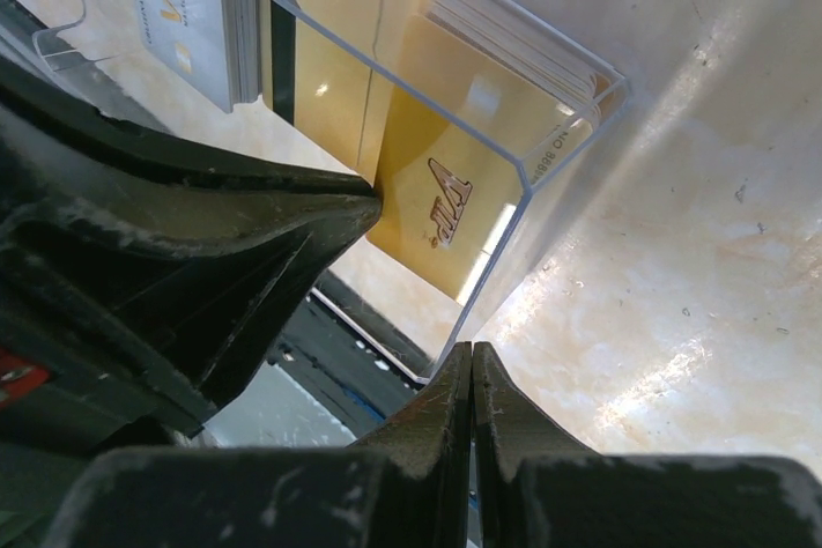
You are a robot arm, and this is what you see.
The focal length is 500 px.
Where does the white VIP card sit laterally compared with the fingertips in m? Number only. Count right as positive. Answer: -0.112
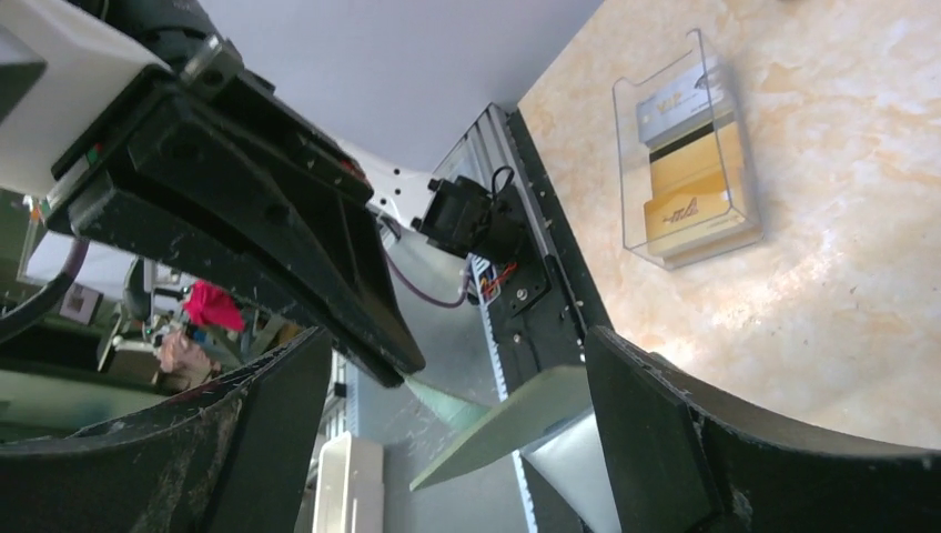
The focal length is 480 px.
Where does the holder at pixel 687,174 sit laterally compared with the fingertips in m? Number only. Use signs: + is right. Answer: +0.207
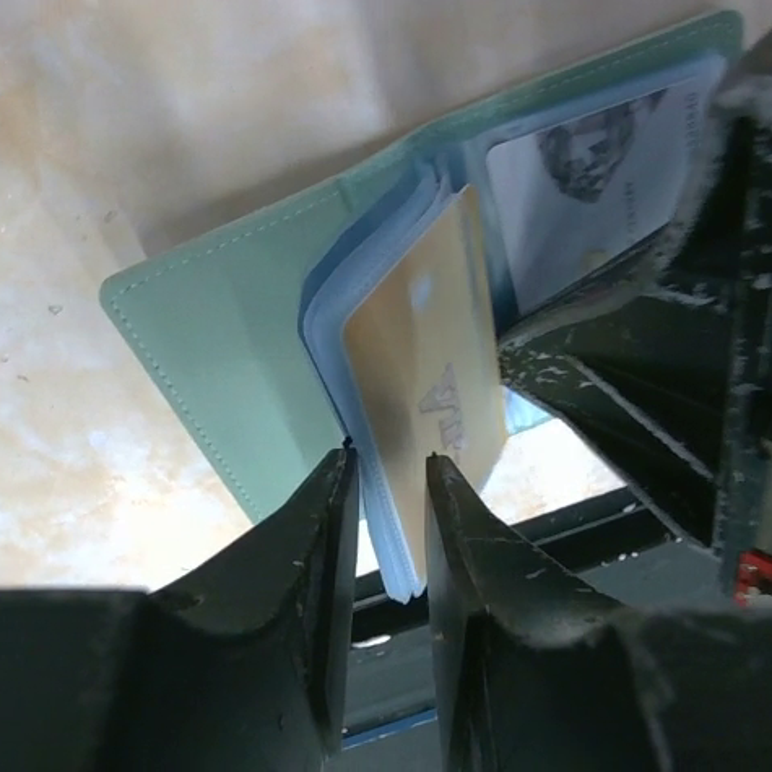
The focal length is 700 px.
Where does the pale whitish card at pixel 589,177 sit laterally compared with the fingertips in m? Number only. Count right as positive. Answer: +0.049
